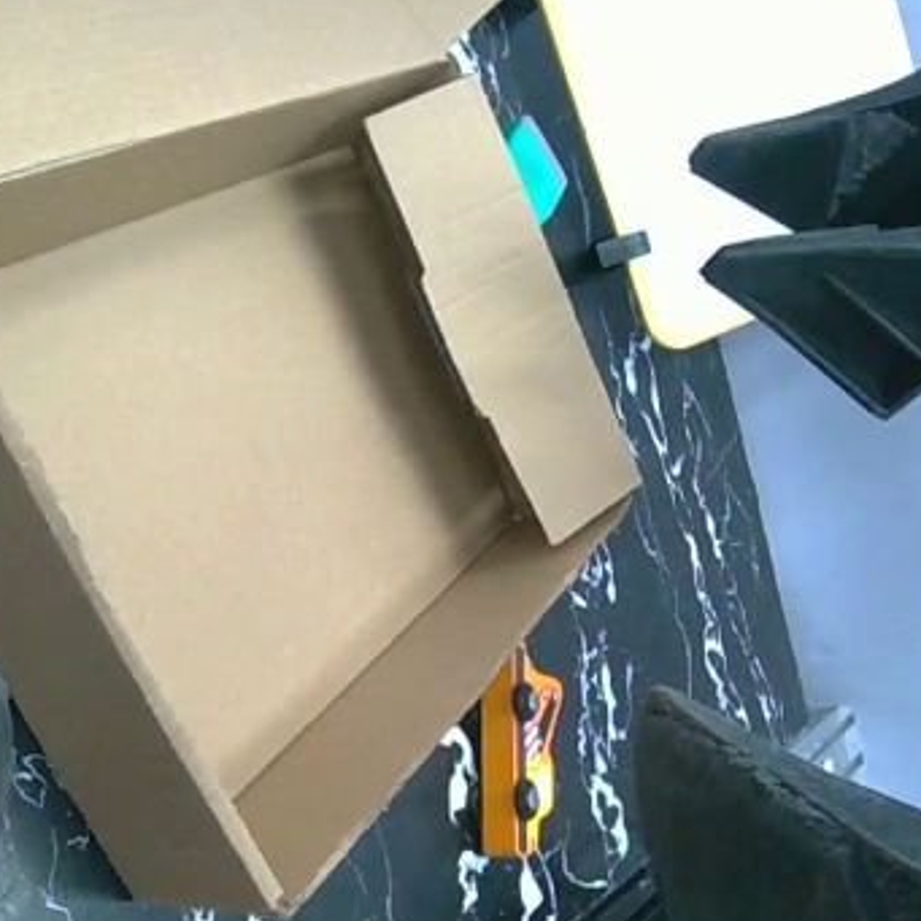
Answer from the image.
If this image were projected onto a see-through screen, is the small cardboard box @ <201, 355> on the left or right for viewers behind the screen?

right

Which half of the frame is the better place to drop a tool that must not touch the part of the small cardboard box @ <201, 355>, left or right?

right

